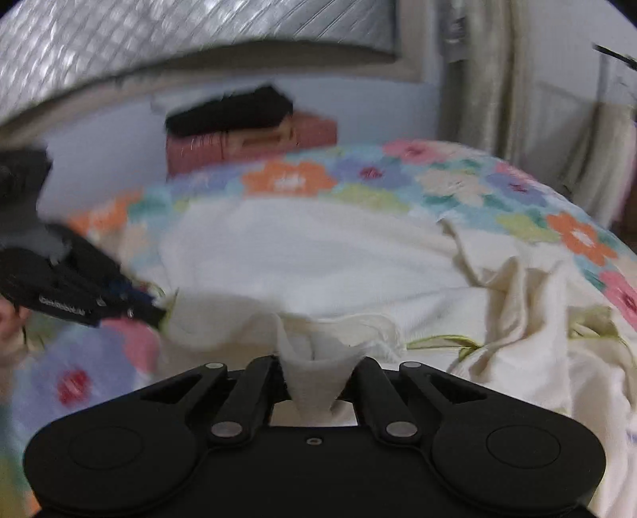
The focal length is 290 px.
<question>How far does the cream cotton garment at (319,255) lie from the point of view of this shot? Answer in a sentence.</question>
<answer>The camera is separated from the cream cotton garment at (319,255) by 0.337 meters.</answer>
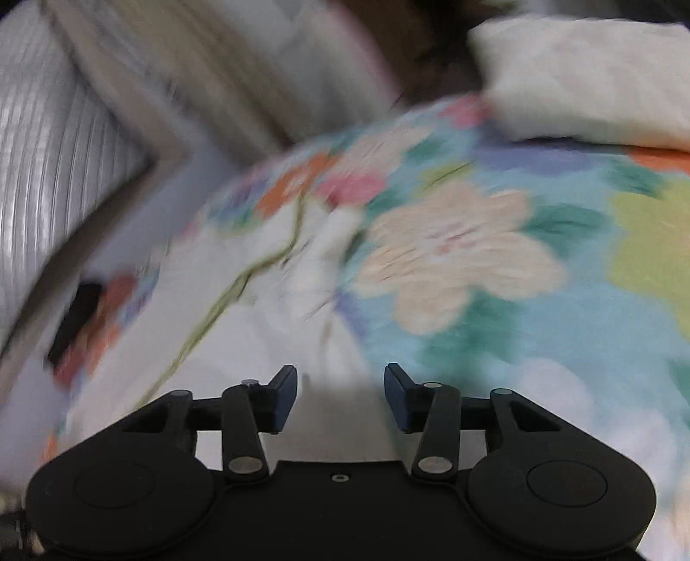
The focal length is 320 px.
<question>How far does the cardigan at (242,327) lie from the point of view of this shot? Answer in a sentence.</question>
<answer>The camera is separated from the cardigan at (242,327) by 0.277 meters.</answer>
